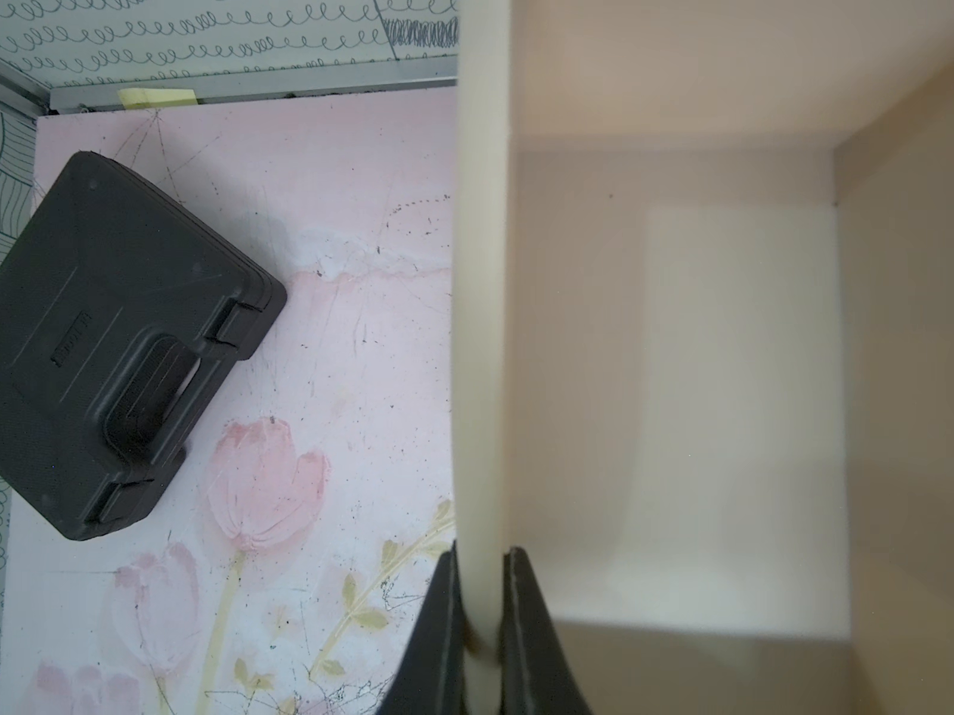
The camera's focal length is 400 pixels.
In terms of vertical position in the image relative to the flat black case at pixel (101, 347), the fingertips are further down.
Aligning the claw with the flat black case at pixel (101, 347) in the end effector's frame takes 28.5 centimeters to the left and 4.7 centimeters down.
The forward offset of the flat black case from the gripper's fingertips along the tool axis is 20.7 centimeters.
